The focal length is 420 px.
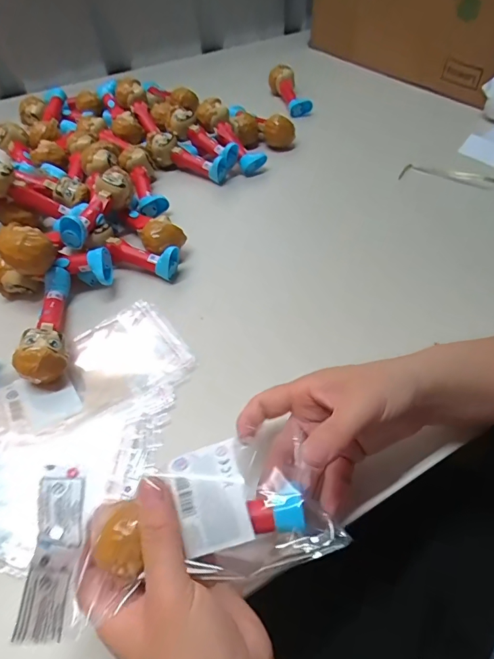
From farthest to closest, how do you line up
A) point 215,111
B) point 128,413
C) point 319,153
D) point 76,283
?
point 319,153 > point 215,111 > point 76,283 > point 128,413

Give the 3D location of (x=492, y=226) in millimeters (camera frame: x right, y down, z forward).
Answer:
(381, -160, 648)

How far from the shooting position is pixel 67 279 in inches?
17.03

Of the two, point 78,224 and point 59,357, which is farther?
point 78,224

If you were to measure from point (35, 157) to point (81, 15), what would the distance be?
382mm

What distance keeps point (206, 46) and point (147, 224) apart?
0.666 metres

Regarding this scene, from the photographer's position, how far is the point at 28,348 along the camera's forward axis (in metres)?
0.353

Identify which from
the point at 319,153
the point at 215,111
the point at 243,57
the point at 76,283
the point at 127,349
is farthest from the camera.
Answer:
the point at 243,57

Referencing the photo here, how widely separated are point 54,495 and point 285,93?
28.26 inches

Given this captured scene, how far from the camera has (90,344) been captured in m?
0.413

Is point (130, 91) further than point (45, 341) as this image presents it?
Yes

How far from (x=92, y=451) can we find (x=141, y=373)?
8.0cm

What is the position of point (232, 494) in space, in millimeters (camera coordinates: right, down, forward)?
(-8, 95, 241)

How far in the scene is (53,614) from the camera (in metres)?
0.220

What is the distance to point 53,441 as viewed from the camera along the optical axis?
34.1cm

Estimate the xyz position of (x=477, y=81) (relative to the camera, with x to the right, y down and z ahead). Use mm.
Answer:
(407, -438, 738)

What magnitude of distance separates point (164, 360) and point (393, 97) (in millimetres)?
753

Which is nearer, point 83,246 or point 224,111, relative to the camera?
point 83,246

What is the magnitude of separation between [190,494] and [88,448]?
13.5 centimetres

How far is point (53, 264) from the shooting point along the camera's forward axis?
42.6 centimetres

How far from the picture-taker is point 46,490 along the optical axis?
10.19 inches

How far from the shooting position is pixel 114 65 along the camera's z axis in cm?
83.2

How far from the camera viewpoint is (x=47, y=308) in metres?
0.409
